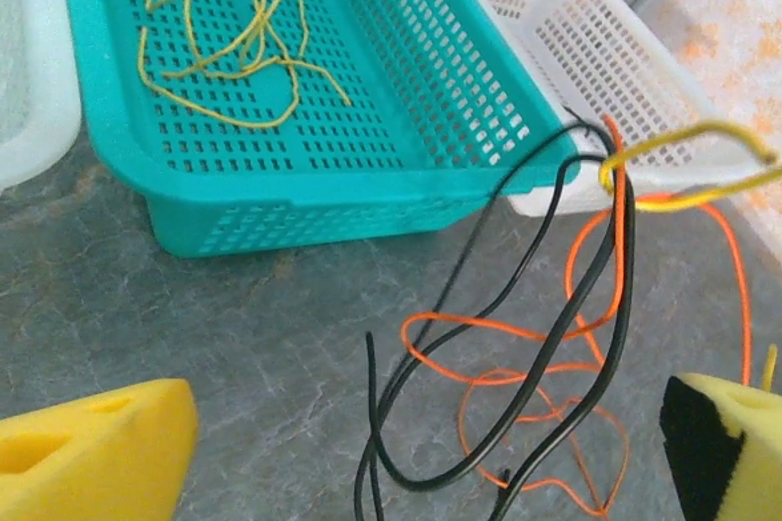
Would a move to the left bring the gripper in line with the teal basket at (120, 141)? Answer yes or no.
Yes.
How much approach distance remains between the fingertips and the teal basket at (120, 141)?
Around 0.101 metres to go.
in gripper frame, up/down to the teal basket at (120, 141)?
0.015 metres up.
